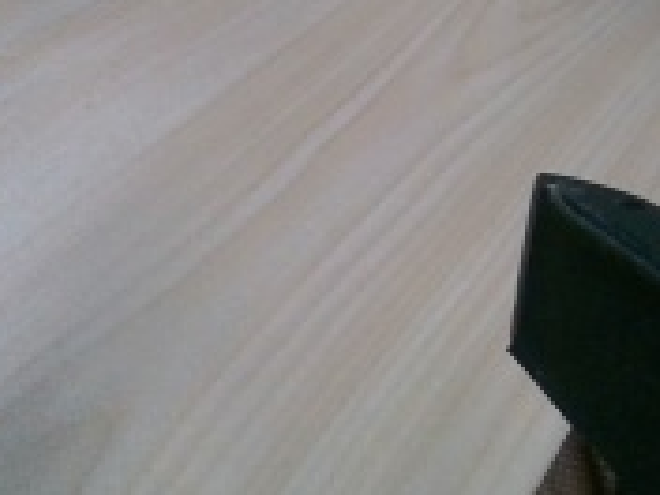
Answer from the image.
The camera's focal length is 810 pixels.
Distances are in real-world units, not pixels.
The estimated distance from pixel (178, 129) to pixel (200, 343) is 51 mm.
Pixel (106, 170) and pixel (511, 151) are 112 mm apart.
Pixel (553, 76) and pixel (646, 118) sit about 31 mm from each other.
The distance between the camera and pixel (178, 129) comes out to 183 mm.
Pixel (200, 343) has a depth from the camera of 161 mm.
